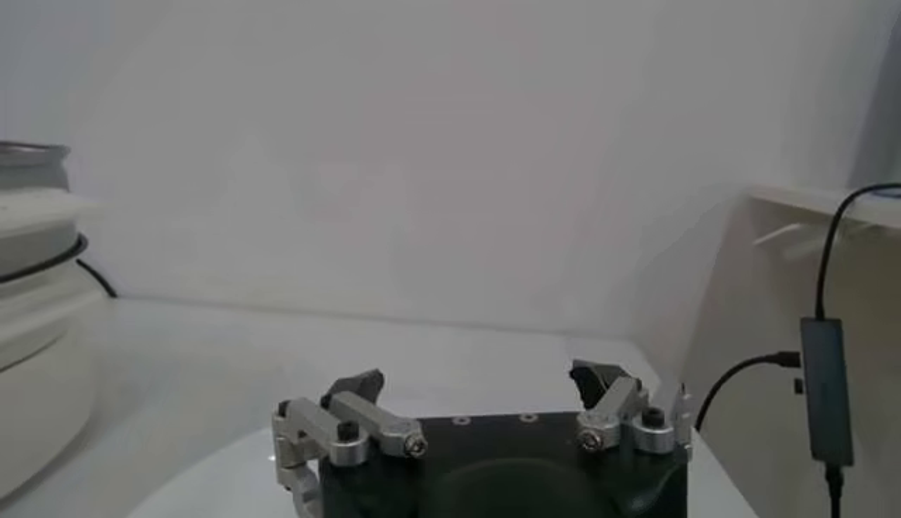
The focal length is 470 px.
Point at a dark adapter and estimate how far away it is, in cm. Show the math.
Pixel: (821, 331)
Opposite edges: (820, 320), (833, 464)
Size in pixels = √((833 - 820)² + (464 - 320)²) = 145 px
Physical size ≈ 12.1 cm
Depth = focal length · physical size / size in pixels = 470 · 12.1 / 145 = 39.2 cm
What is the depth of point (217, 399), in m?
0.434
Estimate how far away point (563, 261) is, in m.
0.605
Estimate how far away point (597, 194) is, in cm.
57.6
